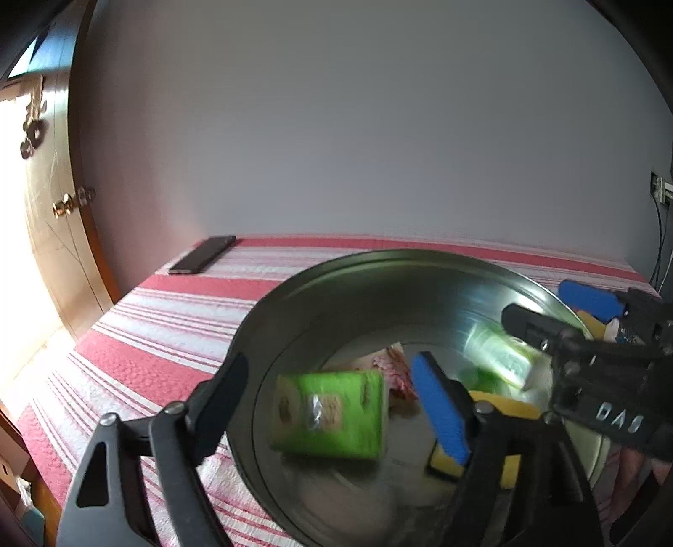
Prompt: So how far away from us is the red-and-white striped cloth at column 168, row 319 in this picture? A rough figure will do. Don't use digits.
Response: Eleven inches.

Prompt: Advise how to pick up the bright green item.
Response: Grip it gently by its sides.

Prompt: How far is it from the red-and-white striped cloth at column 168, row 319 over to the point at column 390, row 370? A rough figure will do. Don't use digits.
Response: Ten inches.

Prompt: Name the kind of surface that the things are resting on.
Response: A pink and white striped cloth.

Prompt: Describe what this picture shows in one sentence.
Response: A black gripper with blue pads reaches over a large metal bowl holding a few colourful packets, with a dark phone lying nearby on a striped cloth and a door open on the left.

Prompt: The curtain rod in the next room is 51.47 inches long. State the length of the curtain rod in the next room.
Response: 51.47 inches

